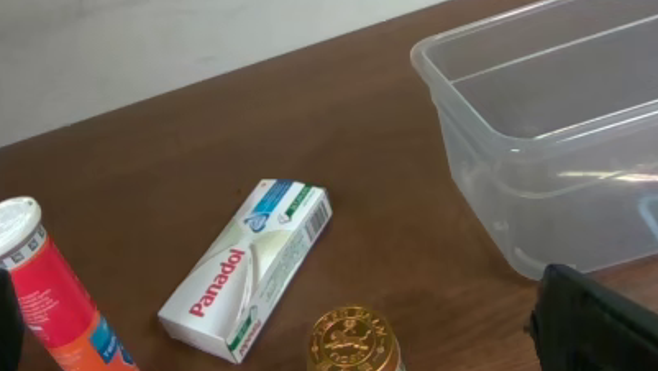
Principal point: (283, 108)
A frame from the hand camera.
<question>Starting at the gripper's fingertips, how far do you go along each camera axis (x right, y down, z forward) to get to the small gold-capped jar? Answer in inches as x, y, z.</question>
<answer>(1.1, 2.7, 4.4)</answer>
